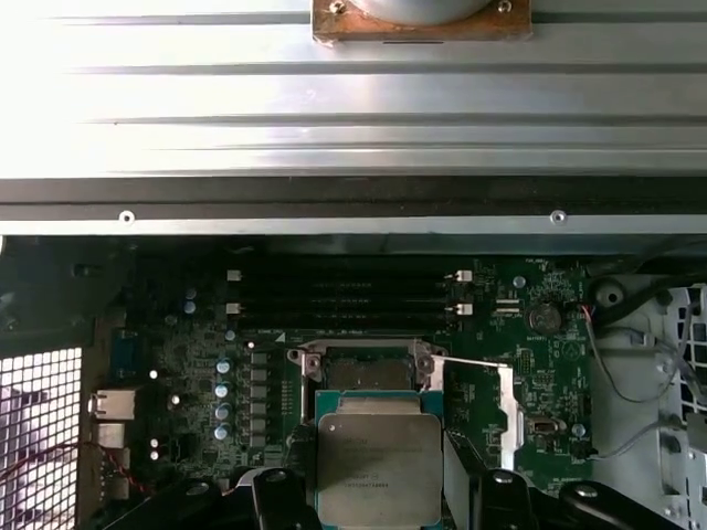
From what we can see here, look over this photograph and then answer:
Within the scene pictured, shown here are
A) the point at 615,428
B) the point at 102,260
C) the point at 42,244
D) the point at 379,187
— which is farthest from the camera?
the point at 615,428

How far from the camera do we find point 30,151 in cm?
32.2

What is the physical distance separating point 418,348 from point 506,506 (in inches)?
7.20

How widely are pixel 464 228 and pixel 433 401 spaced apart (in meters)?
0.069

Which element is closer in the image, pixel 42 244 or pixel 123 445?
pixel 42 244

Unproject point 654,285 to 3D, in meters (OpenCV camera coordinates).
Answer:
(0.207, 0.010, 0.298)

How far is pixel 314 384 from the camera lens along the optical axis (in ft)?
0.913

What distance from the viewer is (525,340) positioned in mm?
282

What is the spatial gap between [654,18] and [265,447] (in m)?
0.414

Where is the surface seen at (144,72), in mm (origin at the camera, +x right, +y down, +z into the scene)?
(-157, -148, 324)

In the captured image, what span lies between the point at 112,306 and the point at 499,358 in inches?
9.59

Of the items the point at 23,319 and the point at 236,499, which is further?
the point at 23,319

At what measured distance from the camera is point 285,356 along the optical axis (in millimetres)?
282

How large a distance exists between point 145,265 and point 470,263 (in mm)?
215

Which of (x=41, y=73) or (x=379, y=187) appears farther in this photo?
(x=41, y=73)

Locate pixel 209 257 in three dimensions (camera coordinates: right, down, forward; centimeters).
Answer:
(-9.6, -0.8, 28.9)

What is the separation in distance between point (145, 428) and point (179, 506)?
0.686ft

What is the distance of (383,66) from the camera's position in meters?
0.321

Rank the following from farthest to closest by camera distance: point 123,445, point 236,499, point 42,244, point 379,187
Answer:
point 123,445 → point 42,244 → point 379,187 → point 236,499

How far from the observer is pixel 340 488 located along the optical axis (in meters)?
0.148

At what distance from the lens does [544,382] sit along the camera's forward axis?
0.279m

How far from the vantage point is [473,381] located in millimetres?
280

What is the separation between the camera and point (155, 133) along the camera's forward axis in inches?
12.63
